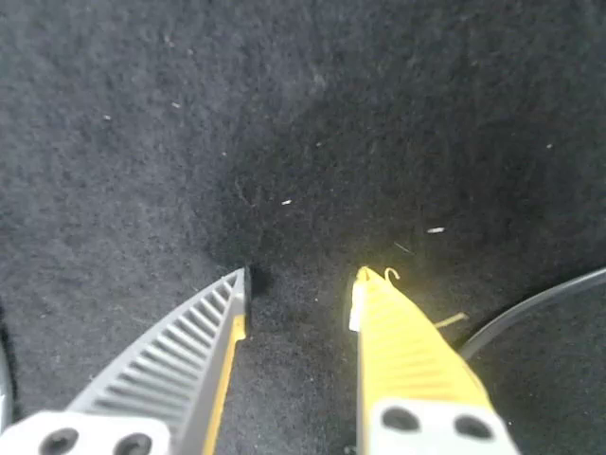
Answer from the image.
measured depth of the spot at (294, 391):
15.3 cm
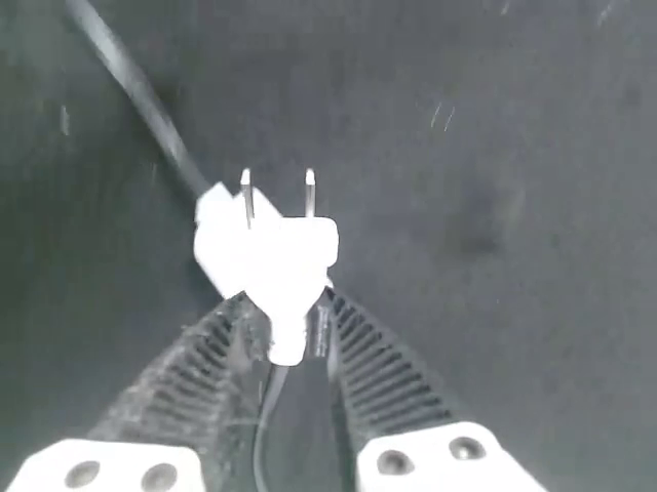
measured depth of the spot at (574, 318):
22.8 cm
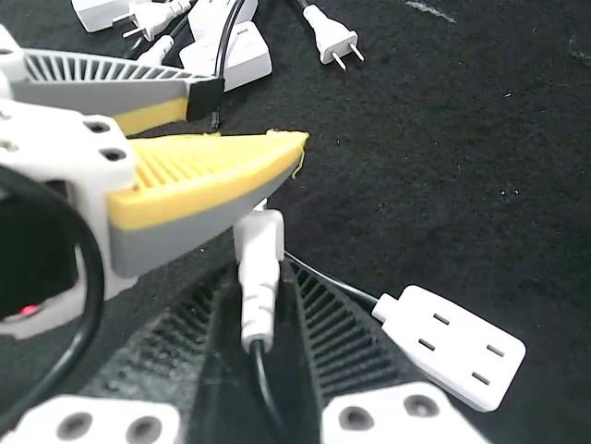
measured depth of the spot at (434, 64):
24.9 cm
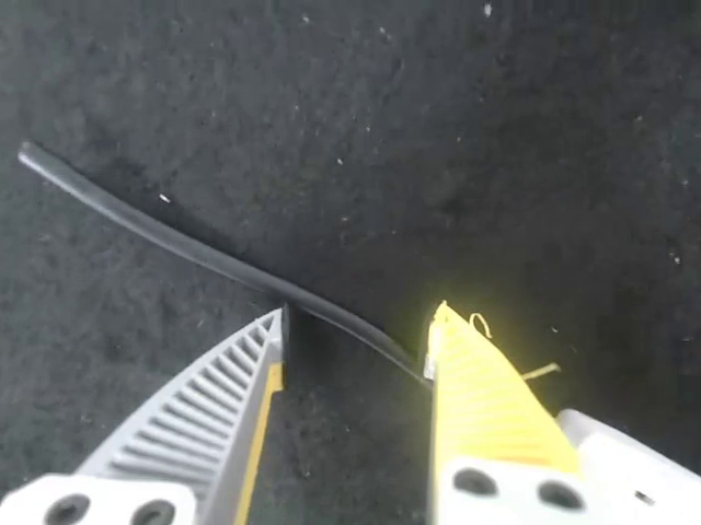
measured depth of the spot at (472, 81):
11.9 cm
